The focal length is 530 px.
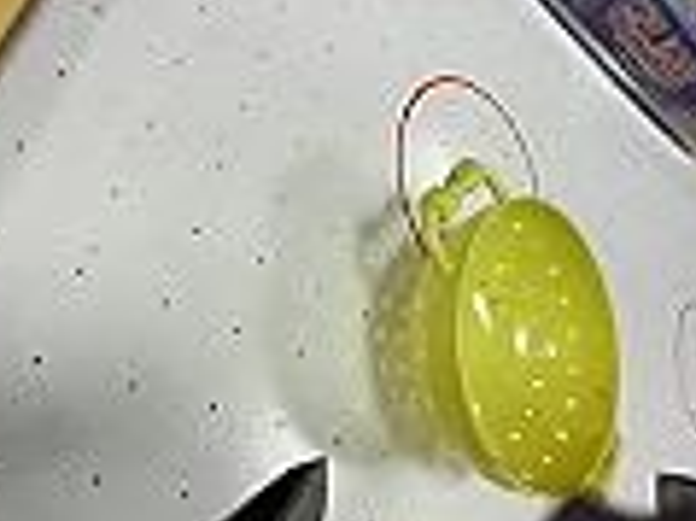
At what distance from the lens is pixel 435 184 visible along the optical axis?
0.27 meters

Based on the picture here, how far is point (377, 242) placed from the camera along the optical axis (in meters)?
0.23

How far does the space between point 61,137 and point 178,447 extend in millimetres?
98

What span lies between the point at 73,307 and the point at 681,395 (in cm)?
46.2

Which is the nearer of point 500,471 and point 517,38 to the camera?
point 500,471

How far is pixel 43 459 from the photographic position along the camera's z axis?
0.15m

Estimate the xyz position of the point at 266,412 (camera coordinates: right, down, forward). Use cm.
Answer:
(-2.8, 5.3, 18.8)

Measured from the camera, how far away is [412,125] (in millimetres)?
262

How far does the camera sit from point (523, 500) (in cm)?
26.8

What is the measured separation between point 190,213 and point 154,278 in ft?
0.08

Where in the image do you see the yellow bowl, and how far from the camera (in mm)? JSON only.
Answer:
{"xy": [511, 348], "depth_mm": 261}

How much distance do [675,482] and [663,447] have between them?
0.35m

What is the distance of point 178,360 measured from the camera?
17.3cm

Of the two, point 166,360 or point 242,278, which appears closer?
point 166,360

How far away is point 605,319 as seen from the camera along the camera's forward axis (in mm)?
246

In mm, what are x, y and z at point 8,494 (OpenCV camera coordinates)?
(-84, 58, 142)

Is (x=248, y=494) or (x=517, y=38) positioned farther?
(x=517, y=38)

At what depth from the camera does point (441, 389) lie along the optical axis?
17.9 cm
